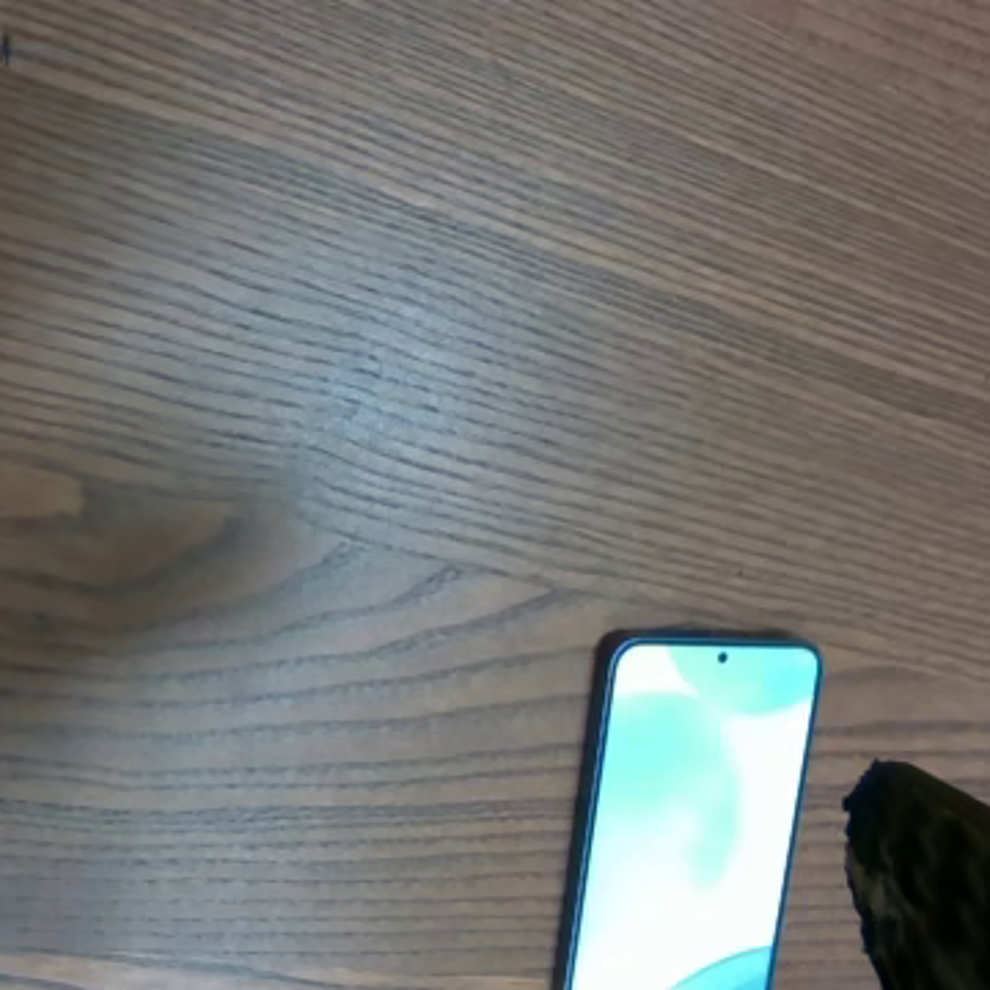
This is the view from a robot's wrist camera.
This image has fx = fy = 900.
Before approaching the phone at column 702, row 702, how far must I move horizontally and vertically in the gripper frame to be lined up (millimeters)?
Right: 99 mm / down: 99 mm

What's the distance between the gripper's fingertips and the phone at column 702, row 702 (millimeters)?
Approximately 199 mm

